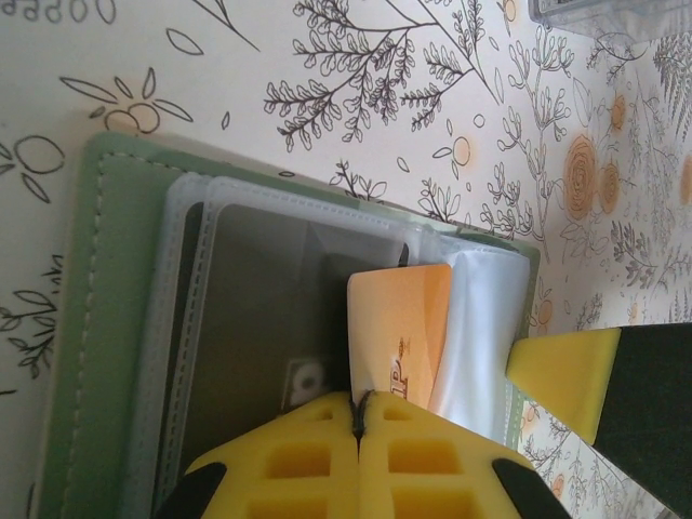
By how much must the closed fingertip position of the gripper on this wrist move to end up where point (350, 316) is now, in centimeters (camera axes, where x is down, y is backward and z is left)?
(-2.2, 0.0, 0.2)

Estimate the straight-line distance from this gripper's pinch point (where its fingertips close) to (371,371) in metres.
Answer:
0.010

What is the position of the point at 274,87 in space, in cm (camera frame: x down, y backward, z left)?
(-3.6, -8.7, 1.6)

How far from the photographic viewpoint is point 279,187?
0.090 m

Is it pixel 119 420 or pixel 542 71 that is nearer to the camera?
pixel 119 420

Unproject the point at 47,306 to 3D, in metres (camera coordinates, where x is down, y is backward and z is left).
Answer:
(0.007, -0.065, 0.047)

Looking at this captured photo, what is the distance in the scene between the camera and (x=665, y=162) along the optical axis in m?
0.291

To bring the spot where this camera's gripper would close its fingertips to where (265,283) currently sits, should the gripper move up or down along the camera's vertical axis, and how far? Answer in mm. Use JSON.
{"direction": "up", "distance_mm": 30}

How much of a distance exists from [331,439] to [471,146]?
103 mm

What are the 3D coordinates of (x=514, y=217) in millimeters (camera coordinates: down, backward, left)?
(-16, -158, -62)

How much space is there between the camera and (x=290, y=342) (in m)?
0.091

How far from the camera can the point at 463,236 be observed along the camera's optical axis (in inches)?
5.40

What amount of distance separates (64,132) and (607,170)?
23.6 centimetres

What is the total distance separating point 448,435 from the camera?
0.231 ft

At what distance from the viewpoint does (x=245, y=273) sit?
0.082 metres

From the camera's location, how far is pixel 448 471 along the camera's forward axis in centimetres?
6.9

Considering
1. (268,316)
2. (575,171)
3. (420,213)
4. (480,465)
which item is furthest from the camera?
(575,171)

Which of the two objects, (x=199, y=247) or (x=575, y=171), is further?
(x=575, y=171)

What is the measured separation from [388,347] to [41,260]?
73mm

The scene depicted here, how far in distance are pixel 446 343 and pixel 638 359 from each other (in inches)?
2.16

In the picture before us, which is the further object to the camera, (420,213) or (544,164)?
(544,164)

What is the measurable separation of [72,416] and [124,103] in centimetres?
5.2

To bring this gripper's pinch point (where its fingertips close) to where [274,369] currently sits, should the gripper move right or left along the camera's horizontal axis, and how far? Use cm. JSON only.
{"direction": "left", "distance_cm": 1.8}

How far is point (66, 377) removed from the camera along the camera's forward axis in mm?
67

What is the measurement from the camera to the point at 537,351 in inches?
5.67

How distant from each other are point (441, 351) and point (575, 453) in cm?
16.8

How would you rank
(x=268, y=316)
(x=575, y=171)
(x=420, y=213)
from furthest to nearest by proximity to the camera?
(x=575, y=171), (x=420, y=213), (x=268, y=316)
